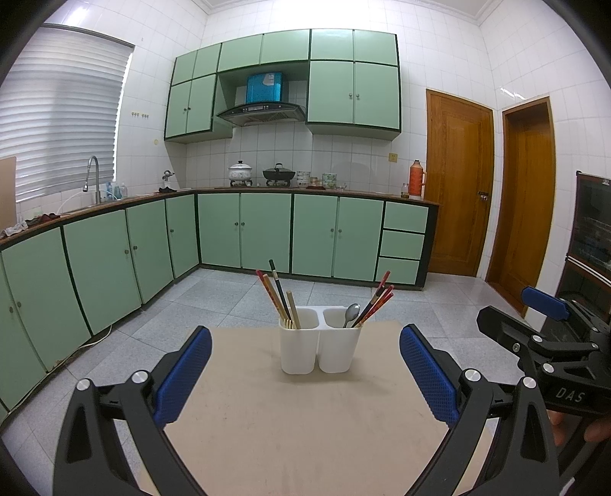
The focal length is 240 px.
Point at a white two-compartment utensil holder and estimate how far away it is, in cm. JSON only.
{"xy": [321, 333], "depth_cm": 39.0}
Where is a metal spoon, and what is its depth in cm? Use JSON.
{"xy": [353, 310], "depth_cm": 43.7}
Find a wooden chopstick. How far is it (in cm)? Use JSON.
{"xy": [298, 326], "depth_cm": 38.3}
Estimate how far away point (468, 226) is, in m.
2.106
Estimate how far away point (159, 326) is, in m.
1.242
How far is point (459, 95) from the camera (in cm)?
163.9
